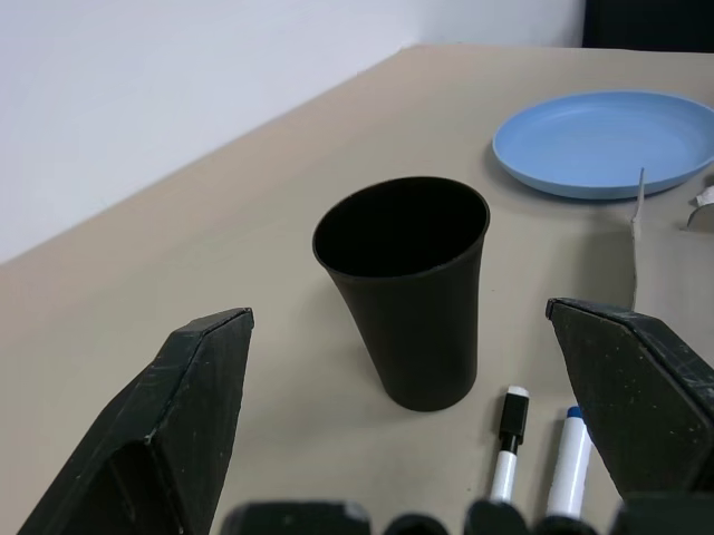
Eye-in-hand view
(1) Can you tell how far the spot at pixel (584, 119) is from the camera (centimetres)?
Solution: Roughly 46 cm.
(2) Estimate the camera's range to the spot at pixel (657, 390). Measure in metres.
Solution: Depth: 0.07 m.
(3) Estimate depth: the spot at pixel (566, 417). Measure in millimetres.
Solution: The camera is 237 mm from the spot at pixel (566, 417).
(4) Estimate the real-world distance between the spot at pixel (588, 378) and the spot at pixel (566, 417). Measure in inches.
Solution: It's about 7 in.
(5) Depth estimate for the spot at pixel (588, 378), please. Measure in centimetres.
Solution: Around 9 cm.
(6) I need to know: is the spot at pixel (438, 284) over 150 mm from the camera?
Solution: Yep.
